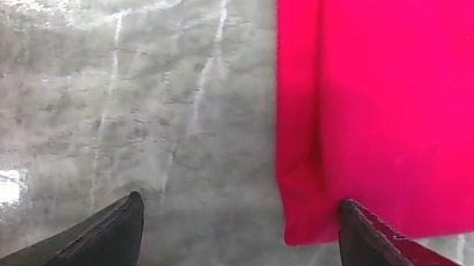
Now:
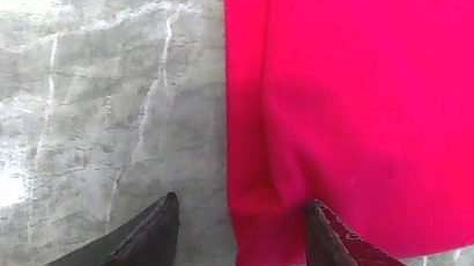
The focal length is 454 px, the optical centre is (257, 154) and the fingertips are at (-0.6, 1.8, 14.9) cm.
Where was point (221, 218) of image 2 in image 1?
[268, 191]
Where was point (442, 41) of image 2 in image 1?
out of view
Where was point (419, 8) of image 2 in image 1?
out of view
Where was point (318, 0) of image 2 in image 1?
out of view
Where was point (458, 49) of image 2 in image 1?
out of view
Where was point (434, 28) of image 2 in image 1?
out of view
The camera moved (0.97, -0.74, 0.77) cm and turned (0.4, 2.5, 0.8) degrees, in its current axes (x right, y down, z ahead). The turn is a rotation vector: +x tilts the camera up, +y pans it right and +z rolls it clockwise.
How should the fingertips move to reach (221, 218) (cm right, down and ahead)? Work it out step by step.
In image 1: (268, 191)
Lens distortion: small
Without the rotation = (268, 191) rotated by (-0.4, -2.5, -0.8) degrees = (249, 194)
Disparity in x = 249 - 221 = 28 px
Pixels from centre = 249 - 257 = -8 px
Depth = (focal length · move right - pixels from centre · move ahead) / disparity = (454 · 0.97 - (-8) · 0.77) / 28 = (440.38 - (-6.16)) / 28 = 446.54 / 28 = 15.9 cm
Right of the camera = (x - centre x) · depth / focal length = (221 - 257) · 15.9 / 454 = -1.3 cm
Down from the camera = (y - centre y) · depth / focal length = (218 - 154) · 15.9 / 454 = 2.2 cm
Offset = (right, down, depth) - fingertips = (-1.3, 2.2, 15.9) - (-0.6, 1.8, 14.9) = (-0.7, 0.4, 1.0) cm
Is that point where the fingertips would close? maybe
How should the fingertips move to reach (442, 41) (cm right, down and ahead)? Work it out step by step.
In image 1: out of view, so can't triangulate
Estimated depth ≈ 17.1 cm
Right of the camera = (x - centre x) · depth / focal length = (442 - 257) · 17.1 / 454 = 7.0 cm
Down from the camera = (y - centre y) · depth / focal length = (41 - 154) · 17.1 / 454 = -4.3 cm
Offset = (right, down, depth) - fingertips = (7.0, -4.3, 17.1) - (-0.6, 1.8, 14.9) = (7.6, -6.1, 2.2) cm
Is that point where the fingertips would close? no
